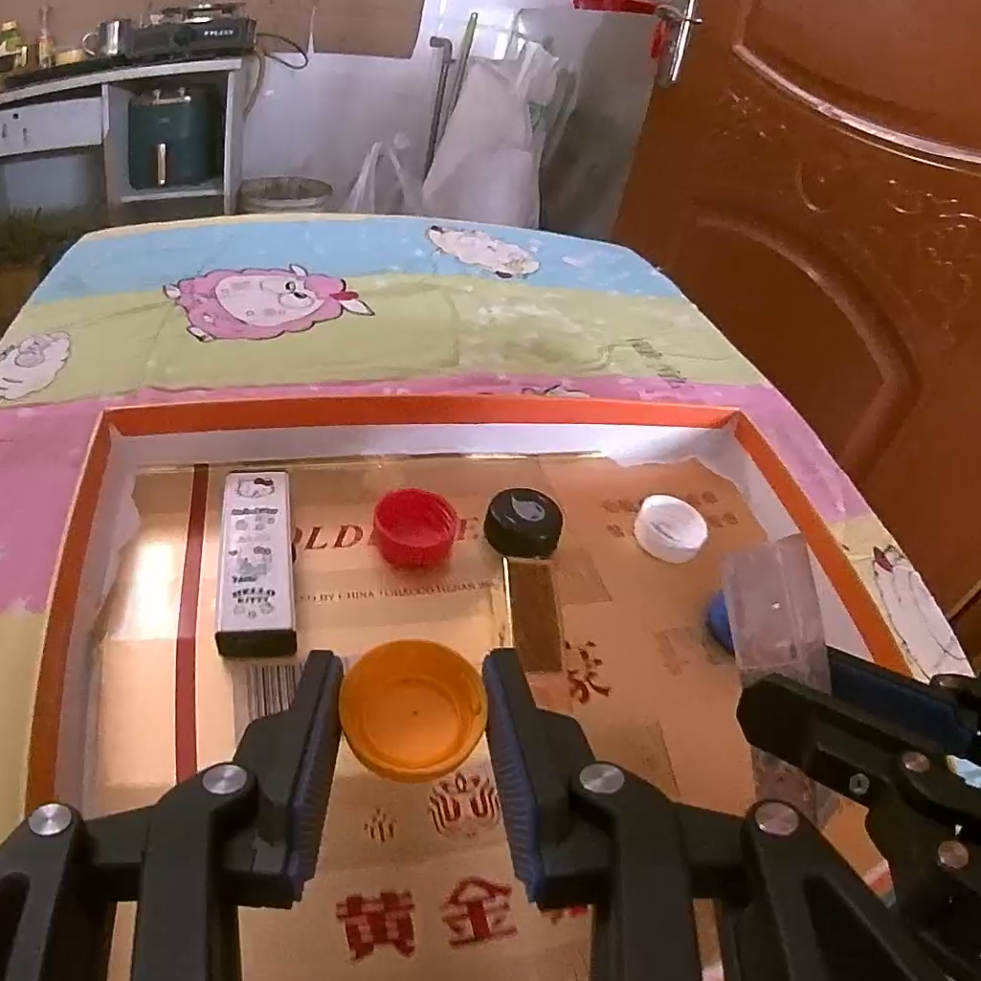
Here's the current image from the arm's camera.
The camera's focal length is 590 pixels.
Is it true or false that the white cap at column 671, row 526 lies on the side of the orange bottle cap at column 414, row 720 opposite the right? False
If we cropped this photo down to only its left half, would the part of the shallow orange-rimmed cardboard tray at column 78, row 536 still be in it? Yes
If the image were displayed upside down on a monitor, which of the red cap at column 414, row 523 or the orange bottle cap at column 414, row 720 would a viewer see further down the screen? The red cap
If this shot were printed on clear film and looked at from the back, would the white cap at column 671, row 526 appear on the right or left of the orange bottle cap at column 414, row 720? Left
